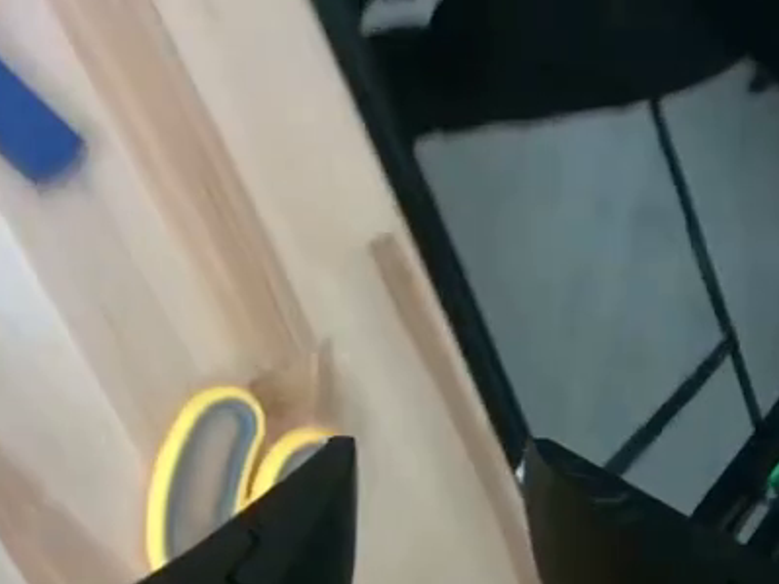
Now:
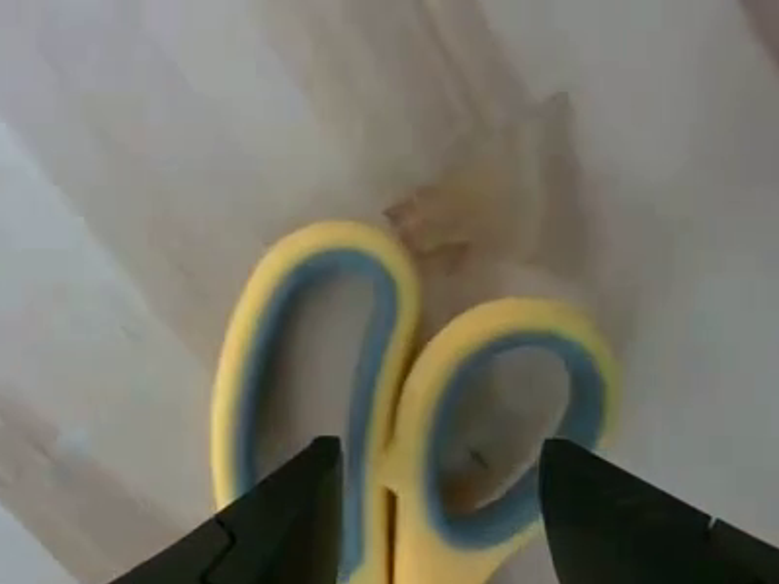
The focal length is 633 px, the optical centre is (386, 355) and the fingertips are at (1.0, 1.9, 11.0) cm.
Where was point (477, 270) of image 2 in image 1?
[292, 419]
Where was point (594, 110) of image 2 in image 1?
[343, 347]
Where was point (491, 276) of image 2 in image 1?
[299, 423]
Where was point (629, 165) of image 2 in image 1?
[360, 373]
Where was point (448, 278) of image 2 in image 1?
[278, 422]
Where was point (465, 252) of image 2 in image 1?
[285, 406]
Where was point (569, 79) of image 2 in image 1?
[337, 329]
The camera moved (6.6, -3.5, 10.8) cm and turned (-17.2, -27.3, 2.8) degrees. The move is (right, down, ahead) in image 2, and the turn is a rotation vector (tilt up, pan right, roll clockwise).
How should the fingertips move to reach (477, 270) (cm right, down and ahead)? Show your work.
Same point in image 1: (292, 419)
Lens distortion: small
Corrected for the turn = (292, 419) rotated by (17.2, 27.3, -2.8) degrees = (604, 219)
Parallax in x = 604 - 477 = 127 px
Pixels from centre = 604 - 386 = 218 px
Depth = (focal length × move right - pixels from centre × move ahead) / parallax = (633 × 6.6 - 218 × 10.8) / 127 = (4177.8 - 2354.4) / 127 = 1823.4 / 127 = 14.4 cm
Right of the camera = (x - centre x) × depth / focal length = (477 - 386) × 14.4 / 633 = 2.1 cm
Down from the camera = (y - centre y) × depth / focal length = (270 - 355) × 14.4 / 633 = -1.9 cm
From the fingertips = (right, down, depth) - fingertips = (2.1, -1.9, 14.4) - (1.0, 1.9, 11.0) = (1.1, -3.8, 3.4) cm
Between the fingers? no
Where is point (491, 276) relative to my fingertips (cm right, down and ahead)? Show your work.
Same point in image 1: (299, 423)
Lens distortion: small
Corrected for the turn = (299, 423) rotated by (17.2, 27.3, -2.8) degrees = (612, 222)
Parallax in x = 612 - 491 = 121 px
Pixels from centre = 612 - 386 = 226 px
Depth = (focal length × move right - pixels from centre × move ahead) / parallax = (633 × 6.6 - 226 × 10.8) / 121 = (4177.8 - 2440.8) / 121 = 1737 / 121 = 14.4 cm
Right of the camera = (x - centre x) × depth / focal length = (491 - 386) × 14.4 / 633 = 2.4 cm
Down from the camera = (y - centre y) × depth / focal length = (276 - 355) × 14.4 / 633 = -1.8 cm
From the fingertips = (right, down, depth) - fingertips = (2.4, -1.8, 14.4) - (1.0, 1.9, 11.0) = (1.4, -3.7, 3.4) cm
Between the fingers? no
